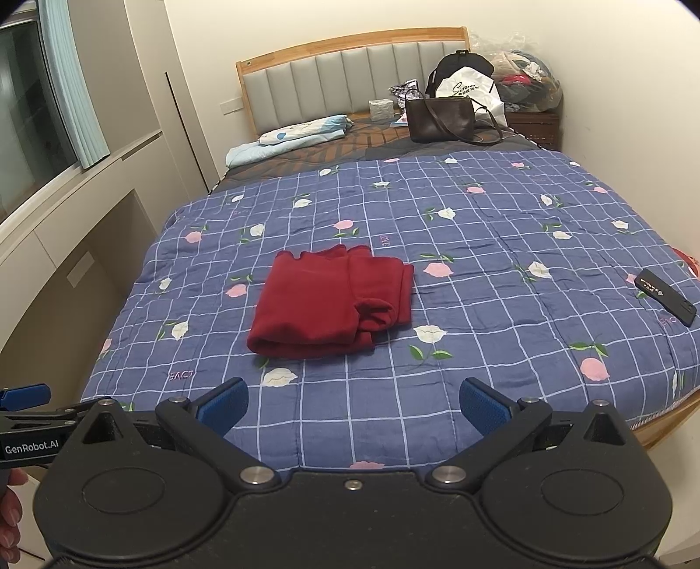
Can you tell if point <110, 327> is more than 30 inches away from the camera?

Yes

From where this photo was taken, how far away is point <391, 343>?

20.5 inches

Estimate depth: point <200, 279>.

30.5 inches

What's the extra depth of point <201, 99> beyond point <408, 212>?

43.4 inches

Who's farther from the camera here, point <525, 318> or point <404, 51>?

Point <404, 51>

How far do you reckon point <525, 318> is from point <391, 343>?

9.2 inches

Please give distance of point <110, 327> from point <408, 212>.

75.6 inches

